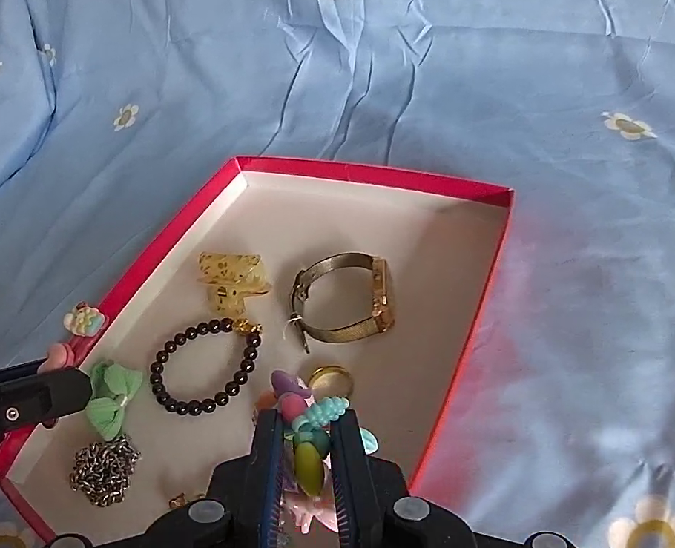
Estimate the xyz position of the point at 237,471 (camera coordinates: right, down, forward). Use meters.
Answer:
(-0.022, 0.043, 0.092)

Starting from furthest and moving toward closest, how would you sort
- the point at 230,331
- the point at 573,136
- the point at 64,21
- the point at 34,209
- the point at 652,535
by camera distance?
the point at 64,21, the point at 34,209, the point at 573,136, the point at 230,331, the point at 652,535

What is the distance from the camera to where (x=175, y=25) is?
50.3 cm

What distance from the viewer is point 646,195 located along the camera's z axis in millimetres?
248

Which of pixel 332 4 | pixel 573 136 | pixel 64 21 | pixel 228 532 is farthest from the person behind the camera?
pixel 64 21

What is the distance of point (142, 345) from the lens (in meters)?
0.26

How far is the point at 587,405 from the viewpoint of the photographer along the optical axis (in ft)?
0.59

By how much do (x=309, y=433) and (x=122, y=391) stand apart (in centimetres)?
15.9

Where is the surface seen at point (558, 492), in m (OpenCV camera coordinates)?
(0.094, 0.088, 0.158)

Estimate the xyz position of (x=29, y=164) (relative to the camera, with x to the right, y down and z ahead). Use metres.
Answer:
(-0.488, -0.185, 0.597)

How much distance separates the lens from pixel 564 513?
150 mm

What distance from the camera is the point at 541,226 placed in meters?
0.26

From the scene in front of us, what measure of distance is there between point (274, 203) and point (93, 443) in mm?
207

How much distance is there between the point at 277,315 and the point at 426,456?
12.8 cm

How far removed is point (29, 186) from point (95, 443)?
1.618 ft

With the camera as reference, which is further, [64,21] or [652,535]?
[64,21]

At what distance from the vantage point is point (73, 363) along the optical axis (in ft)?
0.57

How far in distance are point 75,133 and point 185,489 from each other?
604 mm

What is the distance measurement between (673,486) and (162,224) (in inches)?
14.65

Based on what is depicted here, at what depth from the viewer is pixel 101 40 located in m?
0.56

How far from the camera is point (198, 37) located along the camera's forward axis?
19.44 inches

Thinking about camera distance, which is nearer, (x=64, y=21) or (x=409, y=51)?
(x=409, y=51)

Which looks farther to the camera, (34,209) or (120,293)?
(34,209)
